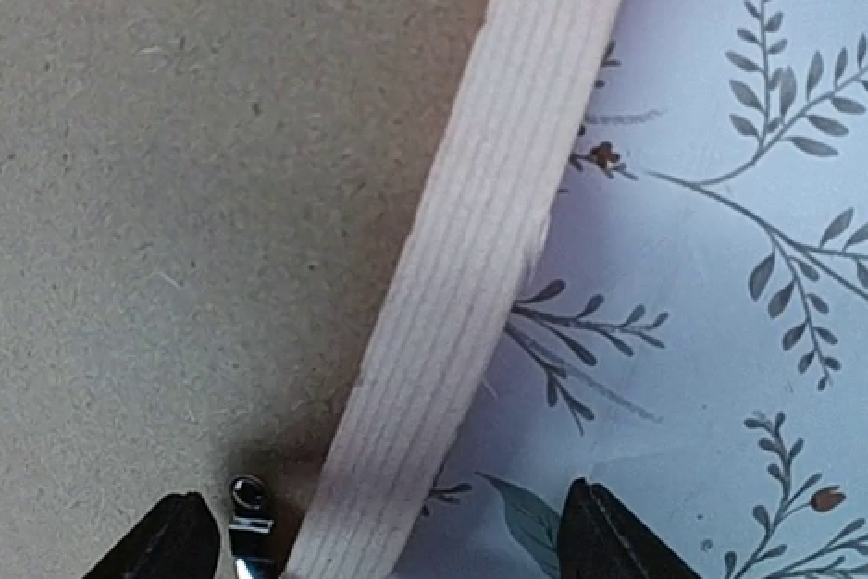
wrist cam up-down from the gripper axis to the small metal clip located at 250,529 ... 0.008 m down
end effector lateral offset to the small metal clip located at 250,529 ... 0.023 m to the left
